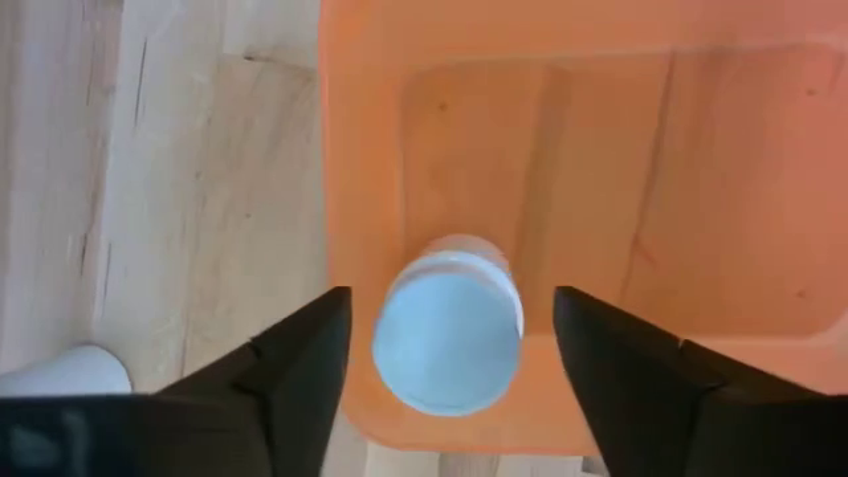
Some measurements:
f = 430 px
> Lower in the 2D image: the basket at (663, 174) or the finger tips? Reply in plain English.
The finger tips are lower in the 2D image.
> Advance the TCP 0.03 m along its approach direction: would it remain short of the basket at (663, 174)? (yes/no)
yes
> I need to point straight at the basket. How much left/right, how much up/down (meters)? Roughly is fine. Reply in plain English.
Move 0.08 m to the right and 0.02 m up.
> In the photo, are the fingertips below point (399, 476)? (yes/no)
No.
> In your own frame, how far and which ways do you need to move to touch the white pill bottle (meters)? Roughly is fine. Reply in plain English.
It's 0.01 m to the left, 0.00 m down and 0.01 m back.
